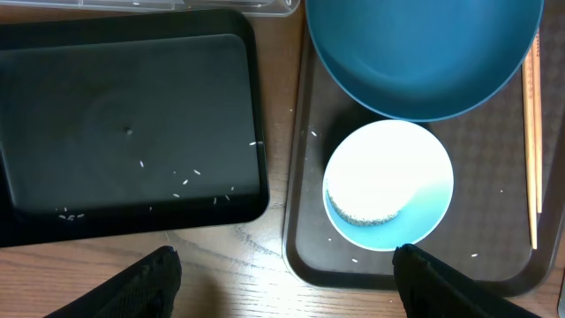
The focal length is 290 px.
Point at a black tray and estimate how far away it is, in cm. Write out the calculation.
Pixel: (130, 106)
Endpoints: (119, 17), (135, 231)
Apparent size = sqrt((135 - 119)^2 + (231 - 17)^2) = 215 px
Actual size ≈ 20.3 cm
Depth = focal length * actual size / apparent size = 290 * 20.3 / 215 = 27.4 cm
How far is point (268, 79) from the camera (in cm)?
28.4
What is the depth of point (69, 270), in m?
0.305
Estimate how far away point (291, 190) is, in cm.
29.9
